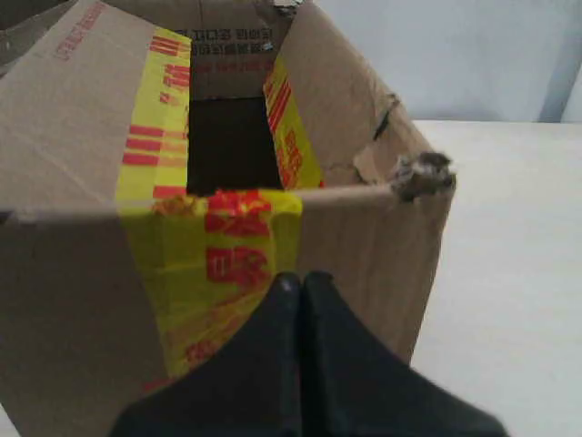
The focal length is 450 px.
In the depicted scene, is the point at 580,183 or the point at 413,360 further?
the point at 580,183

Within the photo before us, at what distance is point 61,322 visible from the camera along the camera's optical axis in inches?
6.07

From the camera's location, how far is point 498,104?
0.660 meters

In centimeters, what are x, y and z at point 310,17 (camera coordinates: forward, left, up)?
(33.6, -1.5, 13.6)

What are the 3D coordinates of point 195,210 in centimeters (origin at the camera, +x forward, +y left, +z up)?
(13.9, 2.9, -0.3)

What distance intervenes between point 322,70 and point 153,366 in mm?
195

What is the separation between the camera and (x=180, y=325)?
16.5 centimetres

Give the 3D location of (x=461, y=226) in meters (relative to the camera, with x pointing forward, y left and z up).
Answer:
(0.454, -0.173, -0.026)

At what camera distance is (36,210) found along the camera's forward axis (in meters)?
0.133

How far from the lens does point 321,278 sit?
0.368 ft

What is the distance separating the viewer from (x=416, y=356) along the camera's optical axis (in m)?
0.333

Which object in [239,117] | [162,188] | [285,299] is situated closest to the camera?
[285,299]

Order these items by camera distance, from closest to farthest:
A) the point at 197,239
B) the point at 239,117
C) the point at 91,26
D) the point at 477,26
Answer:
the point at 197,239 < the point at 91,26 < the point at 239,117 < the point at 477,26

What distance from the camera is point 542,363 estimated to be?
12.95 inches

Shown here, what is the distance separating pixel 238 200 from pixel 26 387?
112mm

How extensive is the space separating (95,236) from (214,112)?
0.292 meters

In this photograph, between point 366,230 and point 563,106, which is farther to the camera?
point 563,106

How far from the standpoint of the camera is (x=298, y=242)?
6.06 inches

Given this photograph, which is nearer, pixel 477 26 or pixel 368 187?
pixel 368 187

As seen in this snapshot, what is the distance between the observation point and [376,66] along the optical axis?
2.110 feet

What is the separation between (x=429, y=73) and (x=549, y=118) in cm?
19.4

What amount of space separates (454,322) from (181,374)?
0.248 meters

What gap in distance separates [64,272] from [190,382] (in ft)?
0.313
